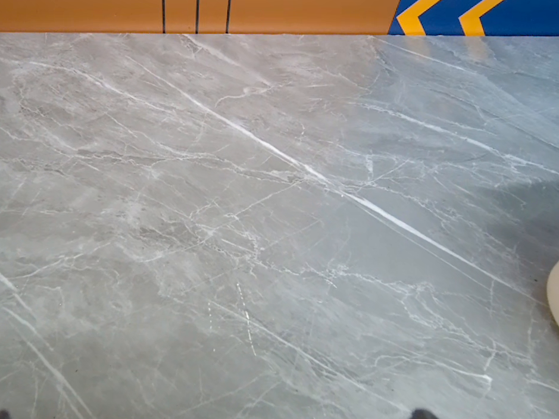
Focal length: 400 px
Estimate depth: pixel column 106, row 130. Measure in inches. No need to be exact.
12 in
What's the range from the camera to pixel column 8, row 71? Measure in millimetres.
318 mm
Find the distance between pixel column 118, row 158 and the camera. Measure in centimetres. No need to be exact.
28 cm
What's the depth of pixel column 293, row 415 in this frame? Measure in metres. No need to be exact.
0.19 m
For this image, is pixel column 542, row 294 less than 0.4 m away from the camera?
Yes
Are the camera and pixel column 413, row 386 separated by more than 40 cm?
No
